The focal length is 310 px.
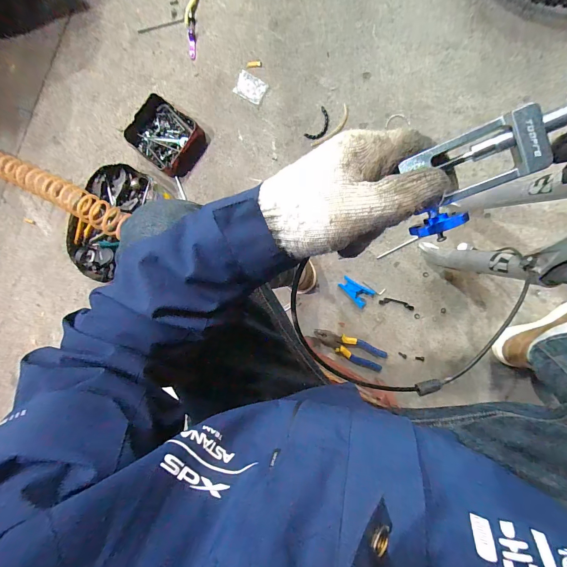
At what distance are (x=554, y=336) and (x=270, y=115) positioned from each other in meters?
0.814

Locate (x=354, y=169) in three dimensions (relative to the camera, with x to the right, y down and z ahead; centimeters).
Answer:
(4.6, -7.4, 19.7)

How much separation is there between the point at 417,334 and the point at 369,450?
24.22 inches

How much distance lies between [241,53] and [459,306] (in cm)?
83.9

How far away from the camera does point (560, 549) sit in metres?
0.179

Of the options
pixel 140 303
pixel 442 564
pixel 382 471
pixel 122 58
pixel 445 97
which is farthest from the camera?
pixel 122 58

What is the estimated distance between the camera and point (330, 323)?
817mm

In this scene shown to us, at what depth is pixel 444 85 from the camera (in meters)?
0.732

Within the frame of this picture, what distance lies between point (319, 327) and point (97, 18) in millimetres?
992

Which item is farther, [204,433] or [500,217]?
[500,217]

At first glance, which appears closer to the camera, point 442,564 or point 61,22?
point 442,564

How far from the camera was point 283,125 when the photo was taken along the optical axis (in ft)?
2.562

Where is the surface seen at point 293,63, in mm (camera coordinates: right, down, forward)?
(24, -547, 760)

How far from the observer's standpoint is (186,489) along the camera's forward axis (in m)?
0.203

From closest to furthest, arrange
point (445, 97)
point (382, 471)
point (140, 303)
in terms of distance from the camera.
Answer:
point (382, 471) < point (140, 303) < point (445, 97)

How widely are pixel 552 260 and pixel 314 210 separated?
37.6 centimetres

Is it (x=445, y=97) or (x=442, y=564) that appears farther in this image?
(x=445, y=97)

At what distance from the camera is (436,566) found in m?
0.170

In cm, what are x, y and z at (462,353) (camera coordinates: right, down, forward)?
(45.4, 17.8, 77.5)

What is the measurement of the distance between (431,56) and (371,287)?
563mm

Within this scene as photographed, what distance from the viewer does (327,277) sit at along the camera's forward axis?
0.800 m

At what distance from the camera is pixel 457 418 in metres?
0.413

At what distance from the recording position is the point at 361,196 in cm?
19.0
